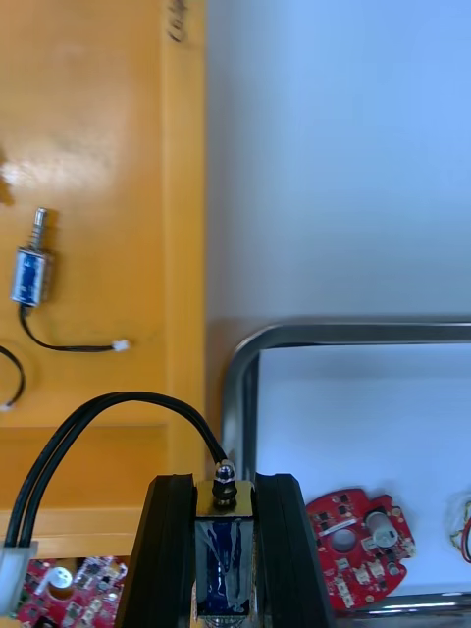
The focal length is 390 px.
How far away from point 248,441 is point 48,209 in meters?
0.18

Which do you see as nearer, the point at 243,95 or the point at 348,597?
the point at 243,95

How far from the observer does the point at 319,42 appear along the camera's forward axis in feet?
0.66

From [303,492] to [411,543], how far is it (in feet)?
0.28

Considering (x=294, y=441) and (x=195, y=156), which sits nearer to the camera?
(x=195, y=156)

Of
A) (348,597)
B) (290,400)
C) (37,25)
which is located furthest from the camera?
(348,597)

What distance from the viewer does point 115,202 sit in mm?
212

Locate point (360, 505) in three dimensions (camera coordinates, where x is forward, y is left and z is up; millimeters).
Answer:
(268, -94, -141)

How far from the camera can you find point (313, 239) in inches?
8.91

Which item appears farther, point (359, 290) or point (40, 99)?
point (359, 290)

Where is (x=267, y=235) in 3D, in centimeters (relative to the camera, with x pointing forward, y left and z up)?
(22.4, -2.4, 4.0)

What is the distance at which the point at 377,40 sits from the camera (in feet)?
0.67

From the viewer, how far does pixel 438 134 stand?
21.6 centimetres

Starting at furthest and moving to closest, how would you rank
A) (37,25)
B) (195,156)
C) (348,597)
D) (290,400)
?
1. (348,597)
2. (290,400)
3. (37,25)
4. (195,156)

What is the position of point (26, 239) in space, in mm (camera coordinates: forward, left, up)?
(214, 112, 36)

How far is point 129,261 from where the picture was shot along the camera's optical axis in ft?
0.72

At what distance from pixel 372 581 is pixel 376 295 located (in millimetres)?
207

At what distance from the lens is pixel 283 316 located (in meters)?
0.24

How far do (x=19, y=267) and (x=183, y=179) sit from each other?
4.42 inches

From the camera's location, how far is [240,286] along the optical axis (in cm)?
23.0

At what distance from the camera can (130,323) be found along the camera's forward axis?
0.754ft

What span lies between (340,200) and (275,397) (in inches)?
5.02

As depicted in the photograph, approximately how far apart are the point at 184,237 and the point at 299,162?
0.324 feet
